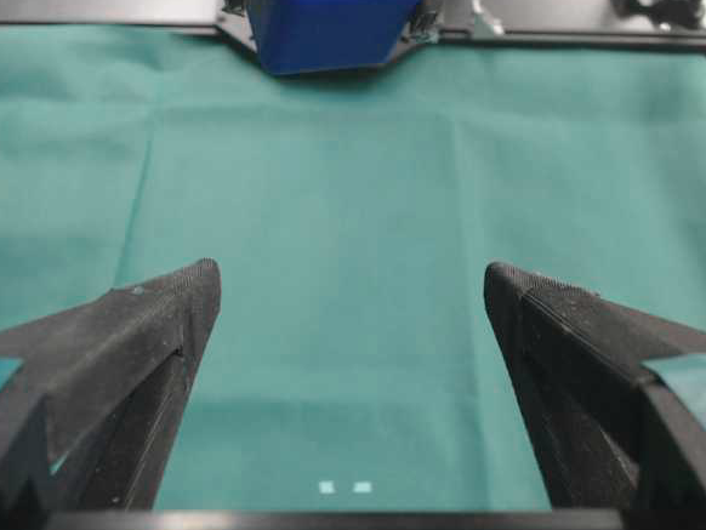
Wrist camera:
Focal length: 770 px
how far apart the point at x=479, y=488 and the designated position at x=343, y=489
7.7 cm
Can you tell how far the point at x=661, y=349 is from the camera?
10.6 cm
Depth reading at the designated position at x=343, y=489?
43.5 cm
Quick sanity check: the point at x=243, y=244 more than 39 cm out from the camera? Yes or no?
yes
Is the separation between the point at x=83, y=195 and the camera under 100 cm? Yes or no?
yes
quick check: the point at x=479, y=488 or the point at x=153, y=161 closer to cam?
the point at x=479, y=488
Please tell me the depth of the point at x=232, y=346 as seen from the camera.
48.7 cm
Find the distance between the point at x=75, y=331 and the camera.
11.1 cm
